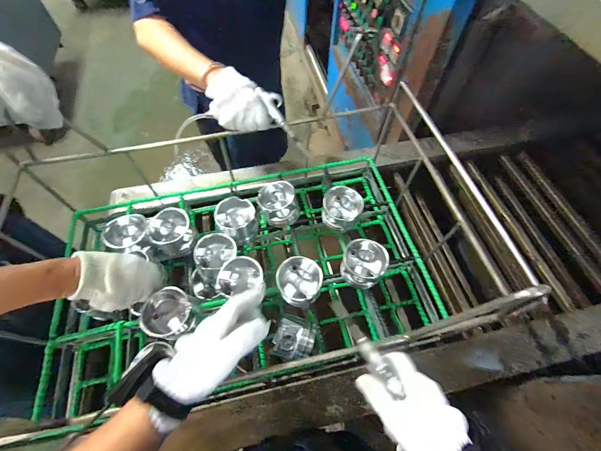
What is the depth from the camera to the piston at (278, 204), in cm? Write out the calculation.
Edges: (278, 180), (278, 227)
Physical size across the view ≈ 11.4 cm
Size in the image = 227 − 180 = 47 px
Focal length ≈ 280 px
Distance = focal length × physical size / size in the image = 280 × 11.4 / 47 = 67.9 cm
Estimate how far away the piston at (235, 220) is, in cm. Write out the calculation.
Edges: (238, 197), (238, 245)
Physical size across the view ≈ 11.0 cm
Size in the image = 245 − 197 = 48 px
Distance = focal length × physical size / size in the image = 280 × 11.0 / 48 = 64.2 cm
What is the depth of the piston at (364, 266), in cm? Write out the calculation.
Edges: (364, 238), (364, 289)
Physical size across the view ≈ 10.8 cm
Size in the image = 289 − 238 = 51 px
Distance = focal length × physical size / size in the image = 280 × 10.8 / 51 = 59.3 cm
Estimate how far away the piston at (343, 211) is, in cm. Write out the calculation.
Edges: (342, 185), (342, 231)
Physical size across the view ≈ 10.6 cm
Size in the image = 231 − 185 = 46 px
Distance = focal length × physical size / size in the image = 280 × 10.6 / 46 = 64.5 cm
